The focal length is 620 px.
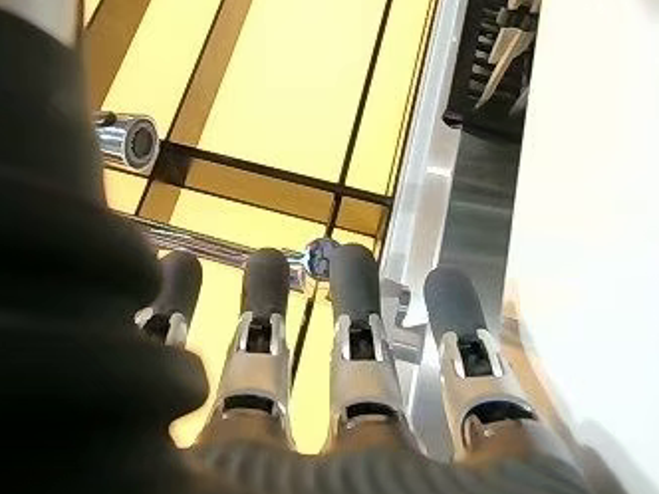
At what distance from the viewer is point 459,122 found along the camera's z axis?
2.000 feet

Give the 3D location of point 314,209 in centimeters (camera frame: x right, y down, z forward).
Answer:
(-1.7, -4.4, 71.3)

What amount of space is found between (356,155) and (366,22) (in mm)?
215

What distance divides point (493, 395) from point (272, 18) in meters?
0.79

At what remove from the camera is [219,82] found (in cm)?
77.9

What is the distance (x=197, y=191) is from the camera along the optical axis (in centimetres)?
74.1

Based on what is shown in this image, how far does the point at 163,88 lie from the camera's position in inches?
30.44

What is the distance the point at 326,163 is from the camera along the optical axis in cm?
75.4

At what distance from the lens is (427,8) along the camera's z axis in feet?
2.69

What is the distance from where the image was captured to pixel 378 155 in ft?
2.44

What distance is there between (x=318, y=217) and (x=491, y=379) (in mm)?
610

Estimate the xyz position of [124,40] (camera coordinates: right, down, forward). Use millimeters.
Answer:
(-282, -283, 801)

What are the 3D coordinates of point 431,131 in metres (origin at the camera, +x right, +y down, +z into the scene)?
(0.105, -0.118, 0.625)

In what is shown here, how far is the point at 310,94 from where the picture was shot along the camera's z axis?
0.78 m

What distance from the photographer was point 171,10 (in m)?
0.81
